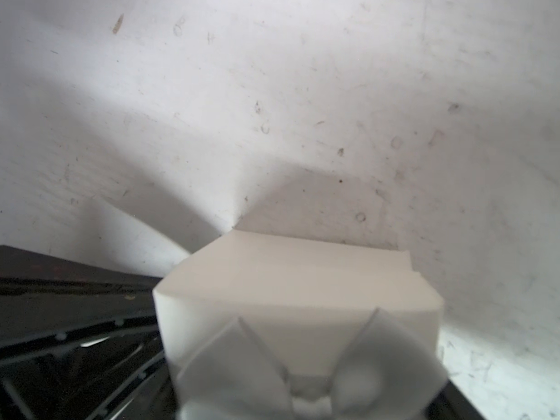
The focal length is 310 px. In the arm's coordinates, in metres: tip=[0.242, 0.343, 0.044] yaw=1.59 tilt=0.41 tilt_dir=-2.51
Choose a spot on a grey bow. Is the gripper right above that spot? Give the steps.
Grey bow: at (309, 376)
Spot straight below the gripper: (300, 366)
Error right in the picture ~ 0.006 m
Error up in the picture ~ 0.012 m (as if seen from straight overhead; perspective puts the point's pixel below the landing spot)
Picture right, in the arm's axes = (cos(yaw), sin(yaw)) = (cos(1.59), sin(1.59)) = (-0.019, 1.000)
Picture up, in the arm's axes = (-sin(yaw), cos(yaw)) = (-1.000, -0.019)
Move = error right * picture right + error up * picture up = 0.006 * (-0.019, 1.000) + 0.012 * (-1.000, -0.019) = (-0.012, 0.006) m
Target = tip + move = (0.242, 0.343) + (-0.012, 0.006) = (0.230, 0.349) m
Length of the move = sqrt((-0.012)**2 + 0.006**2) = 0.013 m
Lined up (within 0.02 m)? 0.013 < 0.02, so yes
